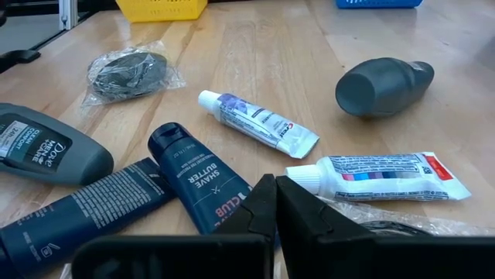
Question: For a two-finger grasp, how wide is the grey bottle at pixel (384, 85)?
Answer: Approx. 4.4 cm

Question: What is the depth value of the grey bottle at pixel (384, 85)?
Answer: Approx. 17.4 cm

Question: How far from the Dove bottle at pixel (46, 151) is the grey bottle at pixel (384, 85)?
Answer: Approx. 23.0 cm

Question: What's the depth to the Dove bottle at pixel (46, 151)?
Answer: Approx. 16.2 cm

